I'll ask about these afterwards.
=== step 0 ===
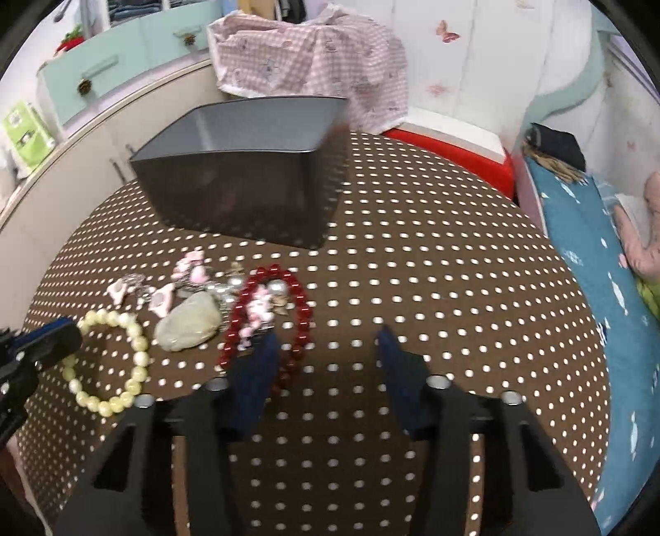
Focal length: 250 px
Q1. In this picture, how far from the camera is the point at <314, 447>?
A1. 9.7 cm.

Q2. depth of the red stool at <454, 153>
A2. 94.4 cm.

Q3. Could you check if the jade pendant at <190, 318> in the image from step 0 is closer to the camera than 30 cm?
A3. Yep.

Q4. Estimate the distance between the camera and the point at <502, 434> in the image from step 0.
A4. 4.8 cm.

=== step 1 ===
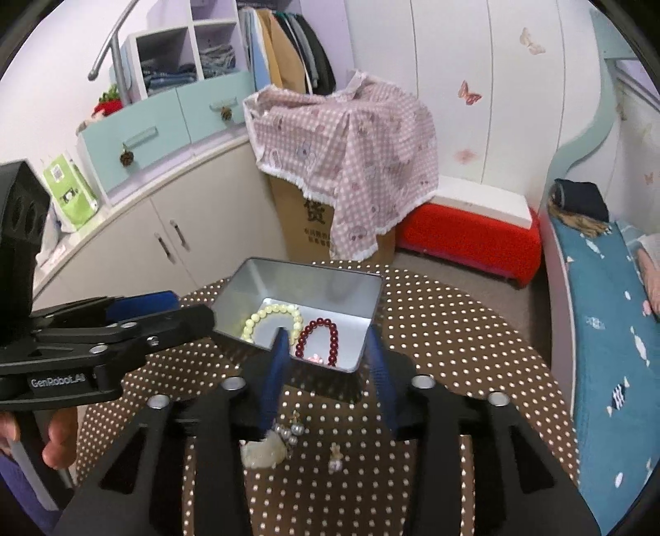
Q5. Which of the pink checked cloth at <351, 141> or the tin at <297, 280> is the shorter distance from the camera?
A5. The tin.

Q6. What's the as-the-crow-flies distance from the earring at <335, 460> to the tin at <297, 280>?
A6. 17.3 cm.

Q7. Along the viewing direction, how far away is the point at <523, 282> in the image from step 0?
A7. 14.0 cm.

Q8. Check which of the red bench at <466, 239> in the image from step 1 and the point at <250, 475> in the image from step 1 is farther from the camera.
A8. The red bench at <466, 239> in the image from step 1.

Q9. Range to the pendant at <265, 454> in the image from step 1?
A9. 16.6 cm.

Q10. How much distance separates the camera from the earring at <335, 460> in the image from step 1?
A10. 16.1 cm.

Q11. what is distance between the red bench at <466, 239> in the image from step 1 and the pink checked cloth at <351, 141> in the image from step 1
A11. 76.8 cm.

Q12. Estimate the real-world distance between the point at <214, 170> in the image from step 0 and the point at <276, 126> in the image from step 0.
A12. 4.3 cm.

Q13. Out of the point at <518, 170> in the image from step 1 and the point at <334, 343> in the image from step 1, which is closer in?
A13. The point at <334, 343> in the image from step 1.

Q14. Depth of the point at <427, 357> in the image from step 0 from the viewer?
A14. 11.9 cm.

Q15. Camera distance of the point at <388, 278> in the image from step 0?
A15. 14.6 cm.

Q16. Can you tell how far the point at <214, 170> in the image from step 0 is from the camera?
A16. 12.1 cm.

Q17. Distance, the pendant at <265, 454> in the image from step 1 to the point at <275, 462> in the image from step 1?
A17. 1.1 cm.

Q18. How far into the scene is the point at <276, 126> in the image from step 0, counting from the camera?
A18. 12.6 cm.

